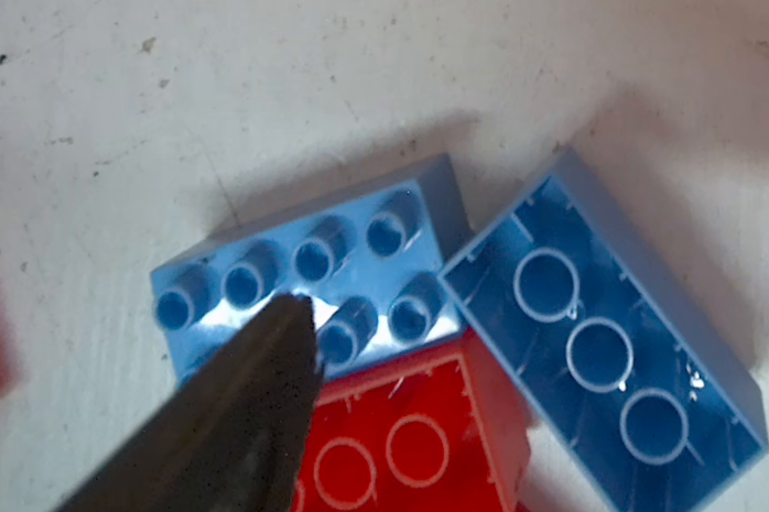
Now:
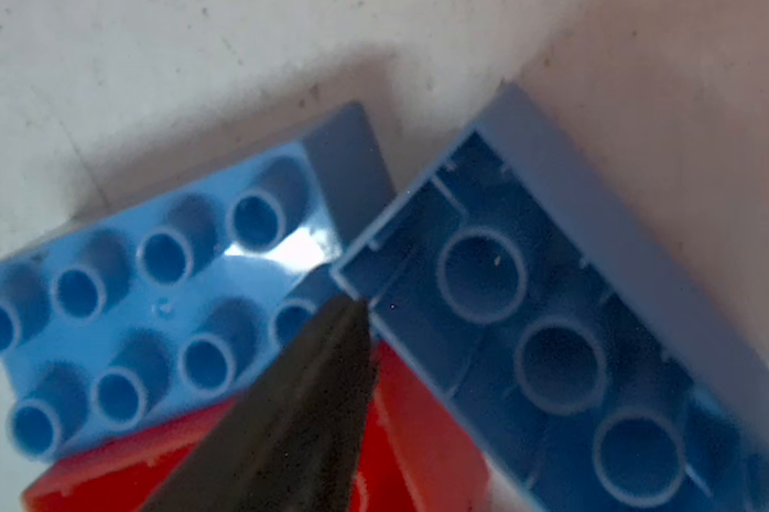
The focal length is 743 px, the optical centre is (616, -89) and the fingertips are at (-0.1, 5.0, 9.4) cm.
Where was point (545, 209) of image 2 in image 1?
[597, 237]
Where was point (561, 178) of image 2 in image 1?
[605, 217]
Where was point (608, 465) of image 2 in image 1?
[631, 432]
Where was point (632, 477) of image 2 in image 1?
[648, 442]
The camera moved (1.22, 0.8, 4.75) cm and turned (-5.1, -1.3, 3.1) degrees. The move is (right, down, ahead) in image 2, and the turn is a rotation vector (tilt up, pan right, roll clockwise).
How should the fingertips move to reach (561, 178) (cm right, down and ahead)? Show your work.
Match in image 1: (605, 217)
Lens distortion: small
Corrected for the turn = (605, 217) rotated by (5.1, 1.3, -3.1) degrees = (636, 142)
Disparity in x = 636 - 561 = 75 px
Pixels from centre = 636 - 616 = 20 px
Depth = (focal length × move right - pixels from centre × move ahead) / disparity = (743 × 1.22 - 20 × 4.75) / 75 = (906.46 - 95) / 75 = 811.46 / 75 = 10.8 cm
Right of the camera ≈ -0.8 cm
Down from the camera ≈ 3.6 cm
Offset = (right, down, depth) - fingertips = (-0.8, 3.6, 10.8) - (-0.1, 5.0, 9.4) = (-0.7, -1.4, 1.4) cm
Would the fingertips close on that exact spot? no
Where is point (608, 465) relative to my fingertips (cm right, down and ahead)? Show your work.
Match in image 1: (631, 432)
Lens distortion: small
Corrected for the turn = (631, 432) rotated by (5.1, 1.3, -3.1) degrees = (672, 338)
Disparity in y = 338 - 465 = -127 px
Pixels from centre = 338 - (-89) = 427 px
Depth = (focal length × move down - pixels from centre × move ahead) / disparity = (743 × 0.8 - 427 × 4.75) / (-127) = (594.4 - 2028.25) / (-127) = -1433.85 / (-127) = 11.3 cm
Right of the camera ≈ -0.1 cm
Down from the camera ≈ 7.9 cm
Offset = (right, down, depth) - fingertips = (-0.1, 7.9, 11.3) - (-0.1, 5.0, 9.4) = (0.0, 2.9, 1.9) cm
Would the fingertips close on that exact spot? no
